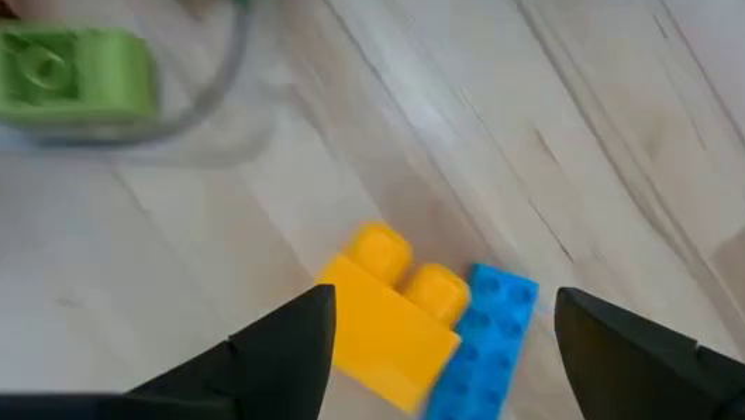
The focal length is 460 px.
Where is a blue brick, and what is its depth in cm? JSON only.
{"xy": [468, 398], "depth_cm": 20.6}
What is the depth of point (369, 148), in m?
0.217
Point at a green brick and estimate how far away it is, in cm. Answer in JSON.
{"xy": [58, 75], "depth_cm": 17.6}
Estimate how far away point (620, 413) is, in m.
0.080
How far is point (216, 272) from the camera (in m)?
0.207
